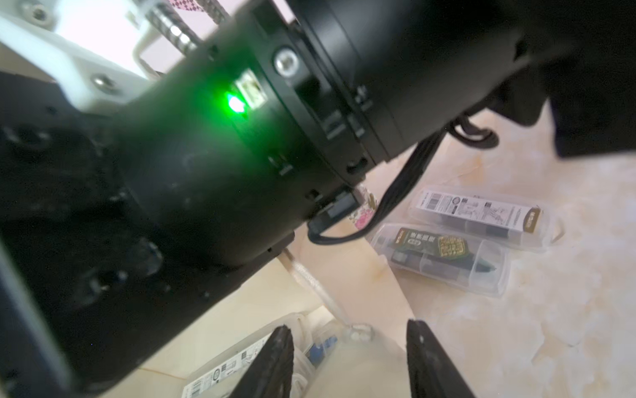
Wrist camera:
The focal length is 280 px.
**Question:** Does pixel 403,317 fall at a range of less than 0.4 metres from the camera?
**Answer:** Yes.

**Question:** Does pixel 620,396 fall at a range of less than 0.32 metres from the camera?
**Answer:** Yes.

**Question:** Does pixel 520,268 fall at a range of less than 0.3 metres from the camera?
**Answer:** Yes.

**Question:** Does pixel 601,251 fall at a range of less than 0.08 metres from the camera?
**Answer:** No.

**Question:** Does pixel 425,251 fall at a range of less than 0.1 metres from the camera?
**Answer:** No.

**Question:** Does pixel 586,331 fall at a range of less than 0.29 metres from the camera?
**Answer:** Yes.

